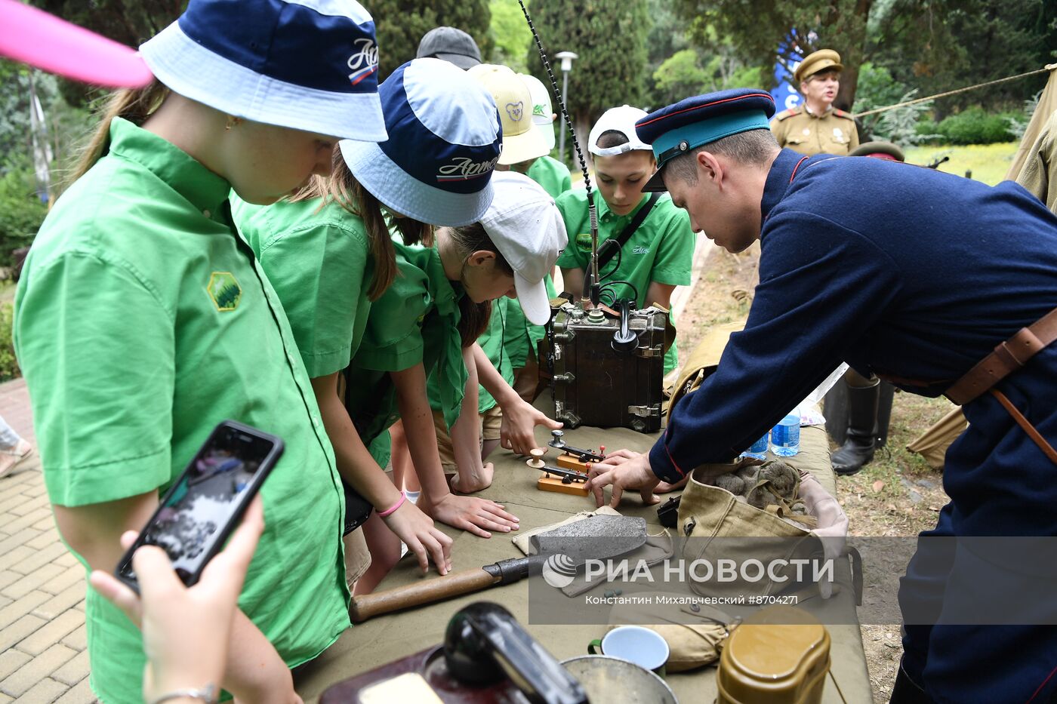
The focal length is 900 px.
What's the depth of the khaki canvas pouch at column 753, row 522 in this frame? In centimetres, please. Just the number.
=> 124.7
I need to know if the white and blue bucket hat at column 432, row 145 is closer than 200 cm to the camera.
=> Yes
Please tell me the depth of the yellow baseball cap at column 512, row 112 as seen from the camera. In centimetres, please. Just the number.
=> 204.7
How far is the white baseball cap at column 525, row 238 from me, looking through this camera? In centimetres, please. Just the number.
=> 133.7
Ranking point column 907, row 347 and point column 90, row 298 by distance from the camera, which comes out farther?
=> point column 907, row 347
How far away from the viewer does point column 183, row 423 sit? In centimetres, please. Just the number.
=> 83.7
the depth at point column 999, row 470? In centimetres, please. Just the number.
=> 105.9
